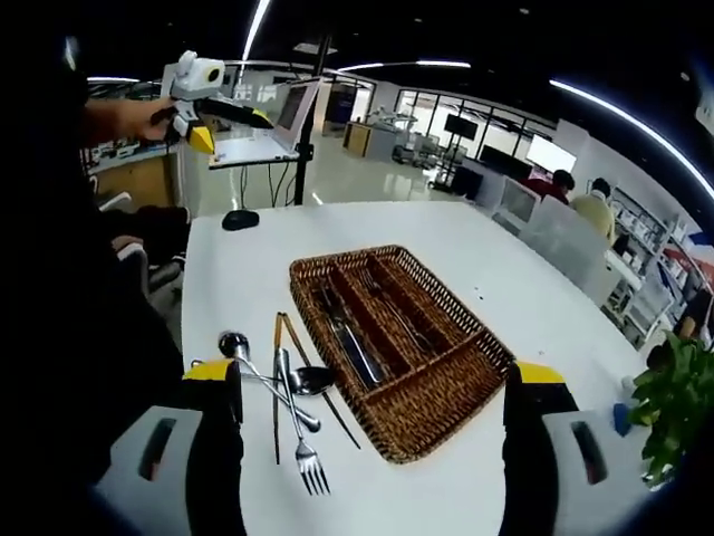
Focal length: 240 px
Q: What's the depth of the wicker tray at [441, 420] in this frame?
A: Roughly 26.0 centimetres.
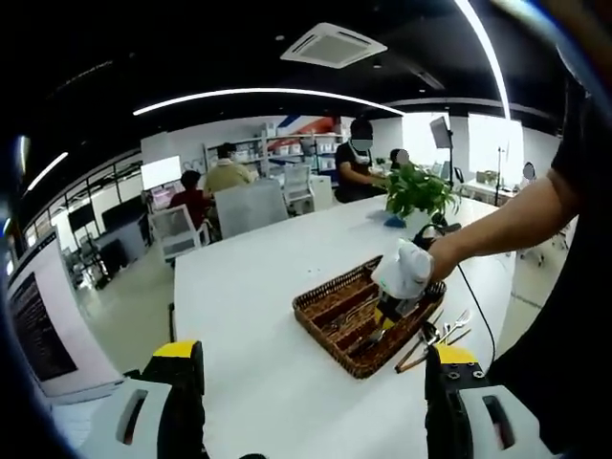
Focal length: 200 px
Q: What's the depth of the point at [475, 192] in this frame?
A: Roughly 238.6 centimetres.
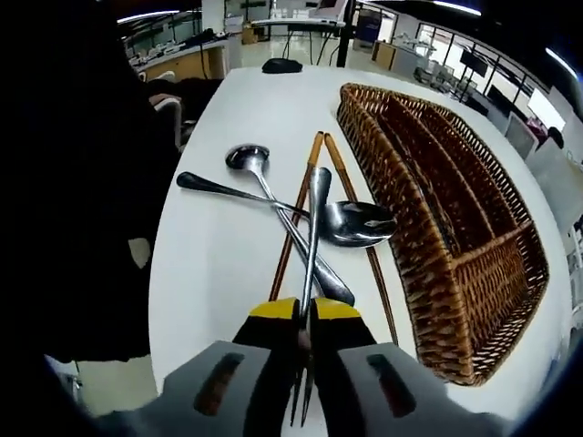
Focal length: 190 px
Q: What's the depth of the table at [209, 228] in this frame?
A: Roughly 14.9 centimetres.
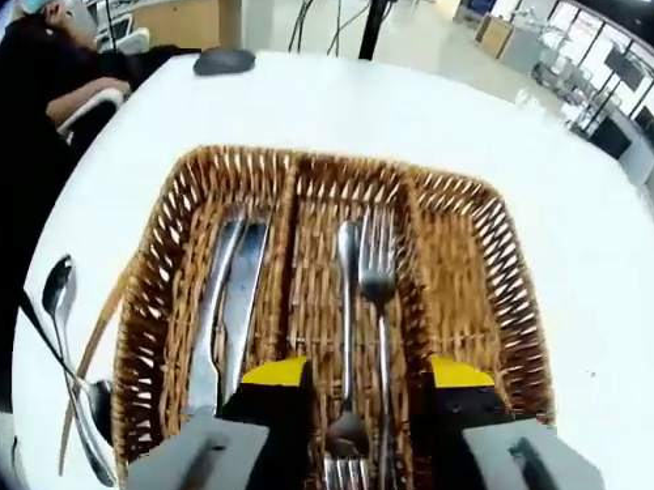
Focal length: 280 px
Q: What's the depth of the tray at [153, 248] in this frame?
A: Roughly 14.8 centimetres.
